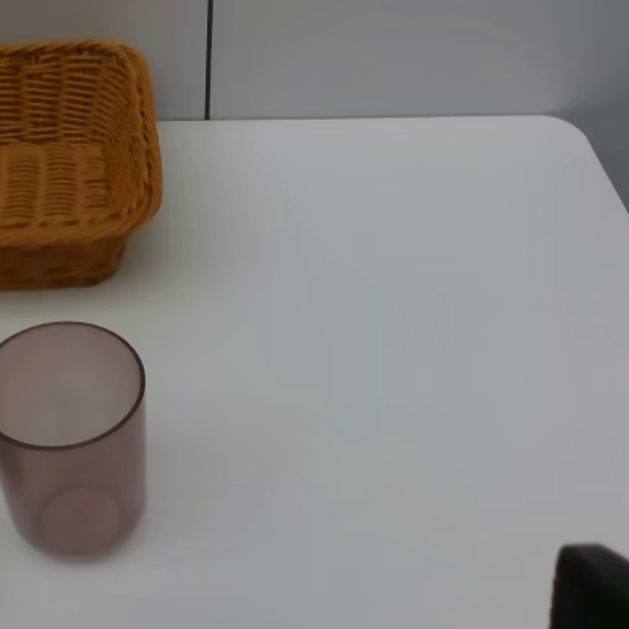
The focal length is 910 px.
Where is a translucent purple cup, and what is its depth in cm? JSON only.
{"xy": [58, 392], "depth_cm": 40.8}
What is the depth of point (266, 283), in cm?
56.5
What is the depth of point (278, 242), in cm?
59.4
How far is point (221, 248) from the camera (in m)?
0.590
